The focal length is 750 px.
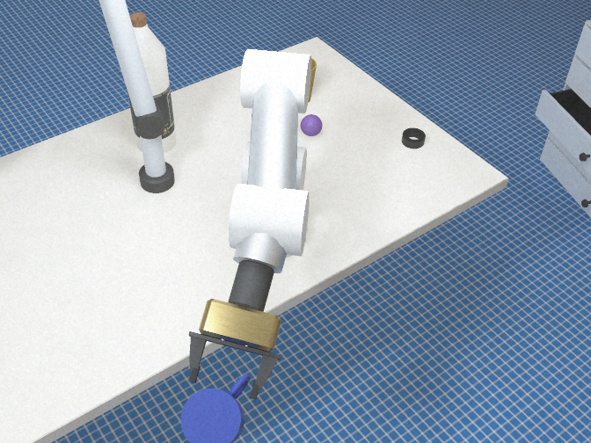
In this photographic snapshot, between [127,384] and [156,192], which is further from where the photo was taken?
[156,192]

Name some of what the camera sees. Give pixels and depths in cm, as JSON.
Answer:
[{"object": "mug", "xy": [214, 415], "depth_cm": 96.2}, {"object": "ball", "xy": [311, 125], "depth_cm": 164.5}]

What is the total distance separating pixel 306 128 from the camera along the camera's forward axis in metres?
1.65

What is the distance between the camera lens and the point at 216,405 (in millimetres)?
965

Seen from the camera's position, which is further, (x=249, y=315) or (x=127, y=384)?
(x=127, y=384)

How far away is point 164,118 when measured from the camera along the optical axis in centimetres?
157.0

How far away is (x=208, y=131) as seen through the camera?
1.69 meters

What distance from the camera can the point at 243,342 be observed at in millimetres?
1024

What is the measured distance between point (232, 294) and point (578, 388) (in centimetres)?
137.1

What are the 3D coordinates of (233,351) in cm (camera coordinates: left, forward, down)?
(17.6, 211.6, 36.7)

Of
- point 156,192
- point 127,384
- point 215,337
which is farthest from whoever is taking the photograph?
point 156,192

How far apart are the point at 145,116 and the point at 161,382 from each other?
90.3 centimetres

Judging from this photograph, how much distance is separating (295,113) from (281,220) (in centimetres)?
21.4

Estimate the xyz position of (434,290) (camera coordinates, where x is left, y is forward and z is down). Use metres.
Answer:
(-0.425, 2.286, 0.211)

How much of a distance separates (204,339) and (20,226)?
619 millimetres

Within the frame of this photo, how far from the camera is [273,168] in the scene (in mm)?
1096

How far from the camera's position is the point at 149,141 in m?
1.46

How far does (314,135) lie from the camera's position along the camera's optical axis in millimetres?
1667
